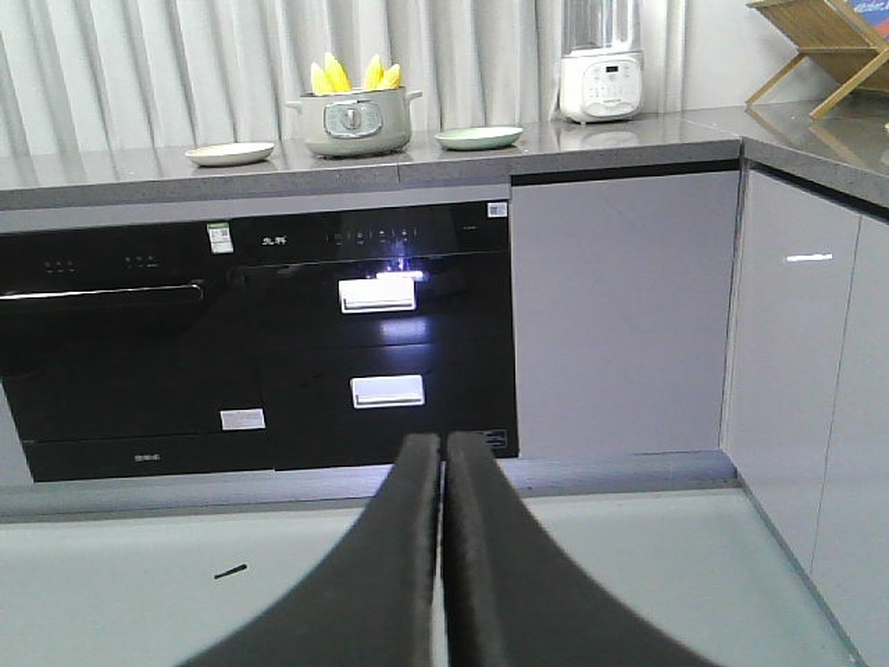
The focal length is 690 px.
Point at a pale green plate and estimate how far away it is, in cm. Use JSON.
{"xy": [479, 136], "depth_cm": 153.8}
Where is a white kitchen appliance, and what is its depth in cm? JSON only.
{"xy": [600, 70], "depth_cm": 171.0}
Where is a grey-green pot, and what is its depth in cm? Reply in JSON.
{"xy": [354, 127], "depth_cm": 155.8}
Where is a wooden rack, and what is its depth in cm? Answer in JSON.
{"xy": [821, 54], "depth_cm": 173.7}
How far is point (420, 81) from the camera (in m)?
1.94
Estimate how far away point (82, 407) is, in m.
1.60
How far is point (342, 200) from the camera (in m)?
1.43
